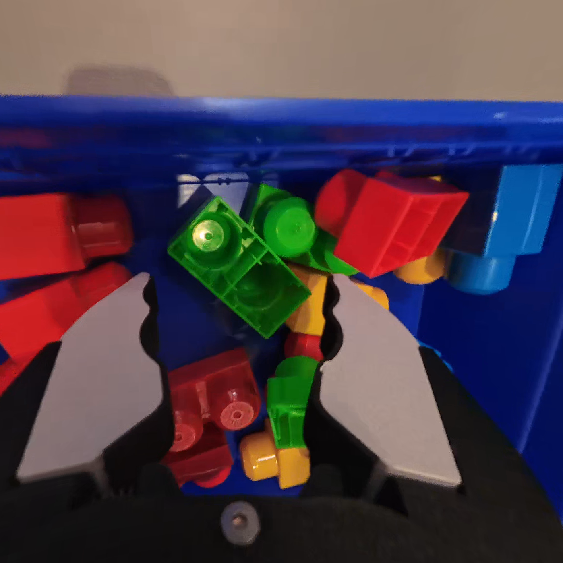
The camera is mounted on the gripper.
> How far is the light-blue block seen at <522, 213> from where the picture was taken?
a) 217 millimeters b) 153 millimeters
b
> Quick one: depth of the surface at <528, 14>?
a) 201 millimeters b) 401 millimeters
a
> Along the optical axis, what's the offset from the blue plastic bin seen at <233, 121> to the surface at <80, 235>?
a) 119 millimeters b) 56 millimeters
b
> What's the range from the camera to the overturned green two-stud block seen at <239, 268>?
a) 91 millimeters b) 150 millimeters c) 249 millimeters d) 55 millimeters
b
